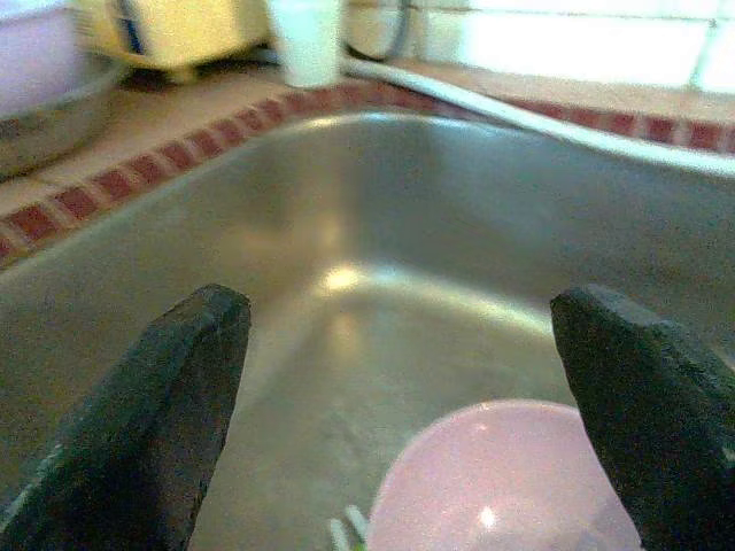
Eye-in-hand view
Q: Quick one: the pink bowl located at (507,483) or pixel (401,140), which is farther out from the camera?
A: pixel (401,140)
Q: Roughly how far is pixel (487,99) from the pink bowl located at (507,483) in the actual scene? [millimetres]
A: 214
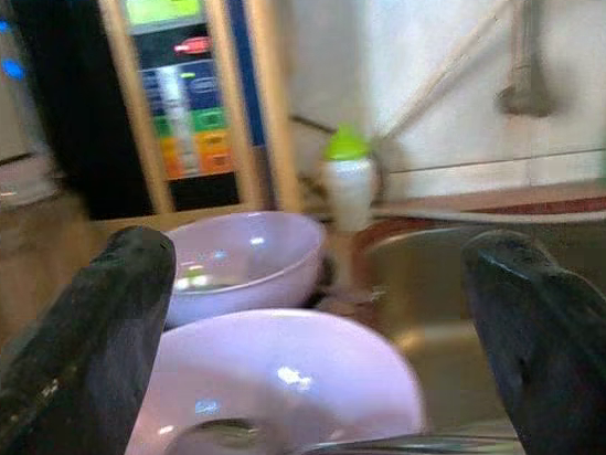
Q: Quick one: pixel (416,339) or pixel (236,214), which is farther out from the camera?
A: pixel (416,339)
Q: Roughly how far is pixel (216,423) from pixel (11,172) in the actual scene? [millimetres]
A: 239
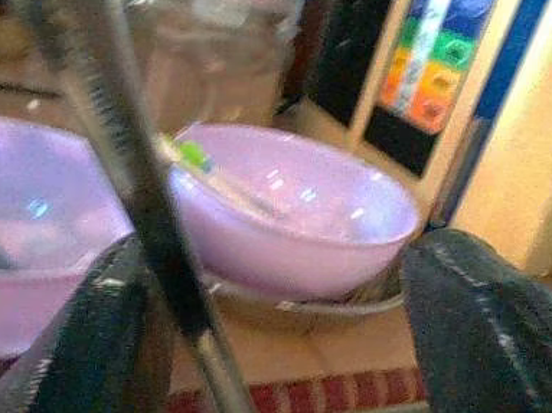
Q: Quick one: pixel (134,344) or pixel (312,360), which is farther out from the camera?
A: pixel (312,360)
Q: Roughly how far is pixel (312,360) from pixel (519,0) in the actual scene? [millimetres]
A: 224
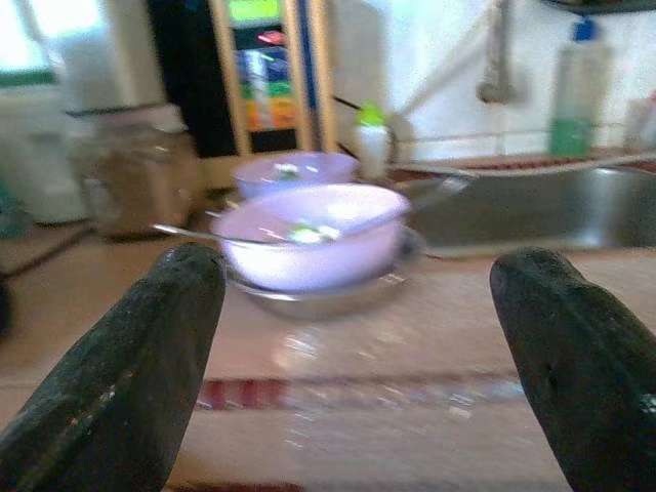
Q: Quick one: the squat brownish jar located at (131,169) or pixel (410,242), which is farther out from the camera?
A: squat brownish jar located at (131,169)
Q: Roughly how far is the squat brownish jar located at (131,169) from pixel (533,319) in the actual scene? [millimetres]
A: 465
